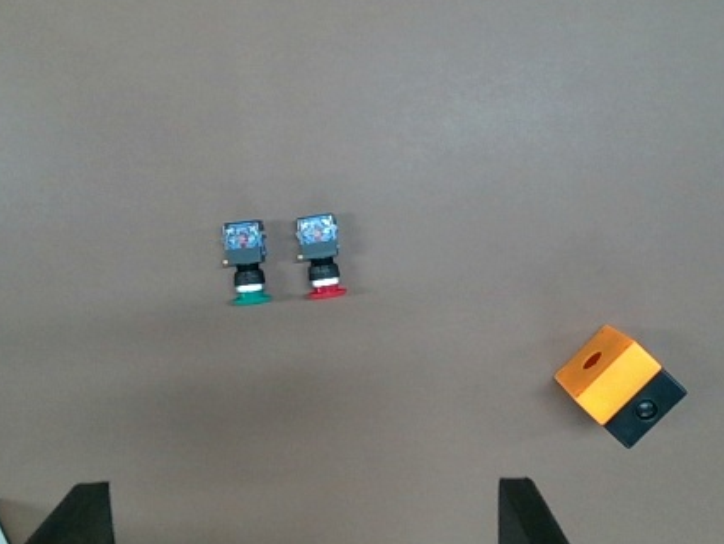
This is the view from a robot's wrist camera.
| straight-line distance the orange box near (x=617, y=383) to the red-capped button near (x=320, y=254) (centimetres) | 28 |
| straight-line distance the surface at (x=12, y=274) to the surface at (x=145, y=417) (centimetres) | 19 |
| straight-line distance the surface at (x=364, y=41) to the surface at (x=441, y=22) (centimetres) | 7 |
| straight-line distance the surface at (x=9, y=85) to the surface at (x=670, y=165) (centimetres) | 64 |
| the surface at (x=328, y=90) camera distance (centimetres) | 62 |
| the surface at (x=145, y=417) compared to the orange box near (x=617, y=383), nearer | orange box near (x=617, y=383) |
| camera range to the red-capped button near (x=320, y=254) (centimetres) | 61 |
